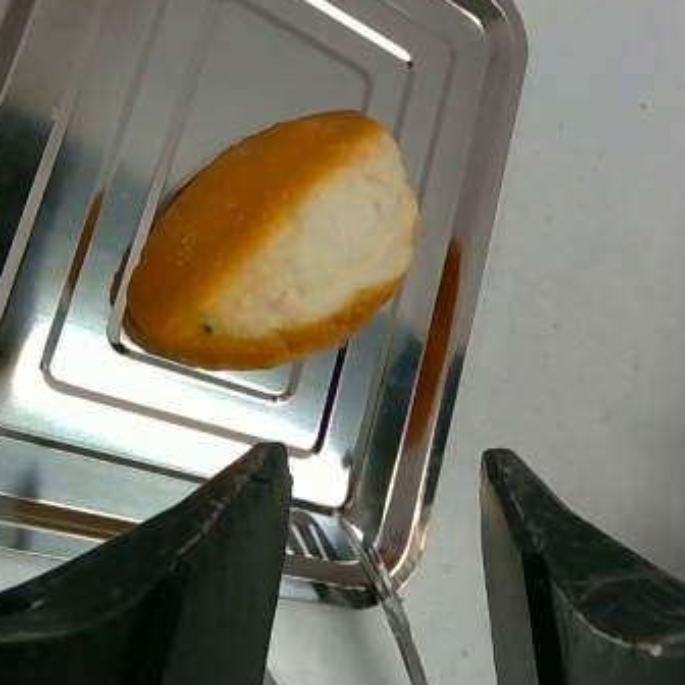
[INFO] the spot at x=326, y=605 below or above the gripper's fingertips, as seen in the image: below
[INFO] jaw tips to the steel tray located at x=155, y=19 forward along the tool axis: 10.4 in
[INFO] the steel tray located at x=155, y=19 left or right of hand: left
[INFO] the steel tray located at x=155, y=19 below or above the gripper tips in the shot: above
